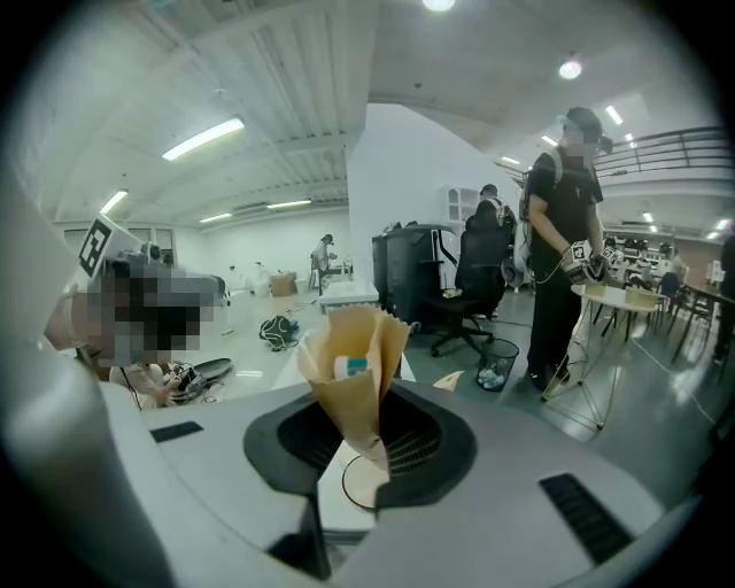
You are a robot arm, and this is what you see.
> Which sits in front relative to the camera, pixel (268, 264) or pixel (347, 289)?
pixel (347, 289)
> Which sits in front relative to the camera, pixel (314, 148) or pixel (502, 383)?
pixel (502, 383)
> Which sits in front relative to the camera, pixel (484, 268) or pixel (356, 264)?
pixel (484, 268)
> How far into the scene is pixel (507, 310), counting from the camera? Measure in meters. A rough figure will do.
roughly 2.1m
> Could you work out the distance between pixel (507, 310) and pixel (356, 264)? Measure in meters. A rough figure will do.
roughly 2.2m
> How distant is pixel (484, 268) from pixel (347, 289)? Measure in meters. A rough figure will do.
roughly 1.2m
